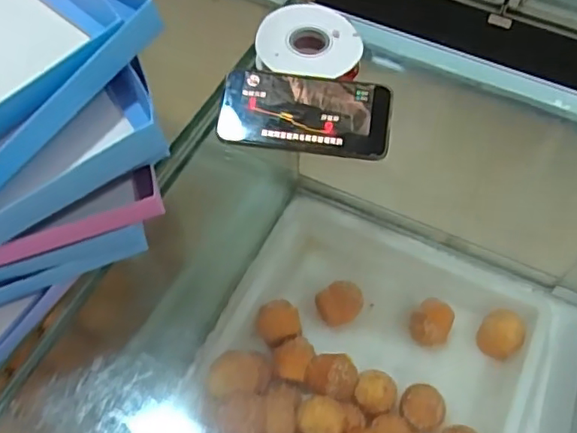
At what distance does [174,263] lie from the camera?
797 millimetres

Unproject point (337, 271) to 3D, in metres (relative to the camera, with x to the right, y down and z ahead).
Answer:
(0.072, 0.080, 0.868)

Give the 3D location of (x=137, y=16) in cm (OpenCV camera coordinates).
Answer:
(-9.7, -12.9, 39.6)

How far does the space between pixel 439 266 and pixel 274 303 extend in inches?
9.56

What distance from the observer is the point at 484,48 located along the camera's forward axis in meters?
1.802

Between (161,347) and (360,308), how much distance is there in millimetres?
271

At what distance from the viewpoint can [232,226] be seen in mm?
851

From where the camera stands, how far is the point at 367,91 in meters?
0.576

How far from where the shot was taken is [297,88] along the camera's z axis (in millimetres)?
581

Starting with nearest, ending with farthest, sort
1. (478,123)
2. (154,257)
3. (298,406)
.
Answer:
(298,406) → (154,257) → (478,123)

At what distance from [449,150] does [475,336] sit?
1.146m

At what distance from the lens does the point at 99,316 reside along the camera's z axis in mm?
748

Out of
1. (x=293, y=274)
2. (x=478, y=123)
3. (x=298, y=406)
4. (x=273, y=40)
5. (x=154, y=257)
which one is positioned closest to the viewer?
(x=273, y=40)

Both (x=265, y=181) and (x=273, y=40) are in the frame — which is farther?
(x=265, y=181)

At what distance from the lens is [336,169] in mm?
1818

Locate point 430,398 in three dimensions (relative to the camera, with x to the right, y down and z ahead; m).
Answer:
(0.175, 0.223, 0.724)

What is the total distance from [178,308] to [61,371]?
0.163m

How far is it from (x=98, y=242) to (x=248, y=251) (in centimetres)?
46.4

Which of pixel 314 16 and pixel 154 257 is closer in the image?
pixel 314 16

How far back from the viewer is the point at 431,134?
188.2cm

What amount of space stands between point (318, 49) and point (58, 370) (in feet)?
1.564

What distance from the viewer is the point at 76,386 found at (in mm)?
730

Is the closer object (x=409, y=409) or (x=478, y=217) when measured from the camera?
(x=409, y=409)
